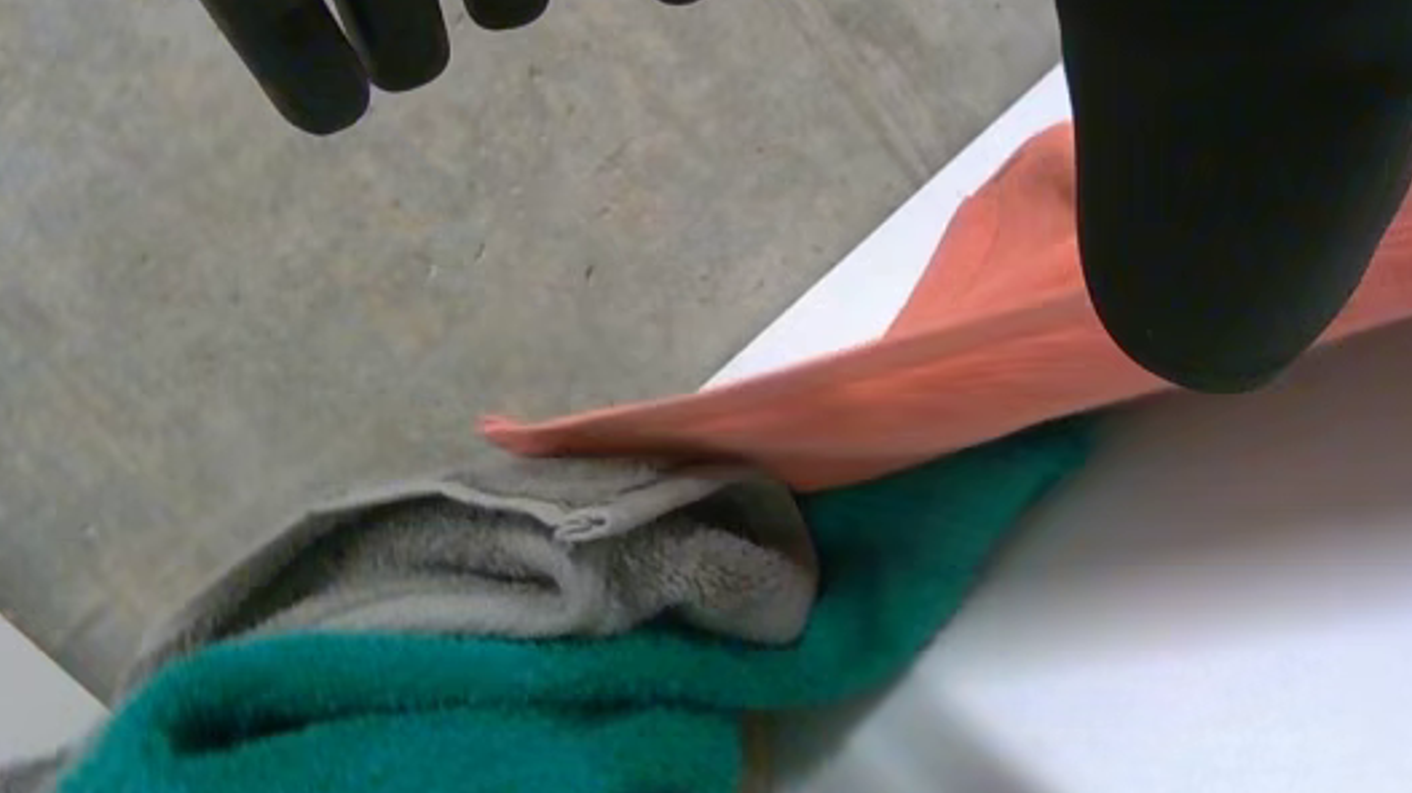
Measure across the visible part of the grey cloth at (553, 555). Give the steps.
Physical size ~ 18.7 cm
Edge pixels: (216, 579), (806, 538)
Size in the image = sqrt((806 - 216)**2 + (579 - 538)**2) = 591 px
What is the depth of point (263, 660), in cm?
23.9
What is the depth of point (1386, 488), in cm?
25.8
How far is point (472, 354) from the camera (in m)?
0.616
